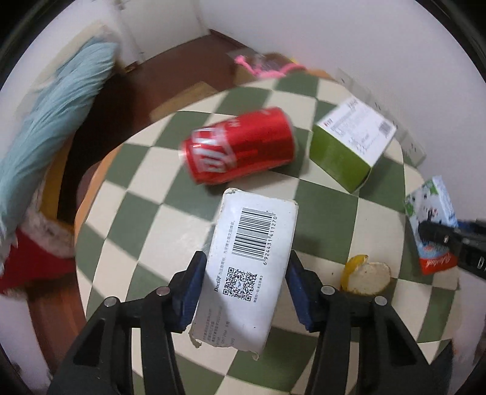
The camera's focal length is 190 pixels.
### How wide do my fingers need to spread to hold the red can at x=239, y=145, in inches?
2.7

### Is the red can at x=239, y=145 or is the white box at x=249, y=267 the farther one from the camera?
red can

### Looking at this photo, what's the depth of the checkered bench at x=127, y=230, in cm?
23.2

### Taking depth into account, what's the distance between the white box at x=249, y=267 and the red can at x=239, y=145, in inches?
5.4

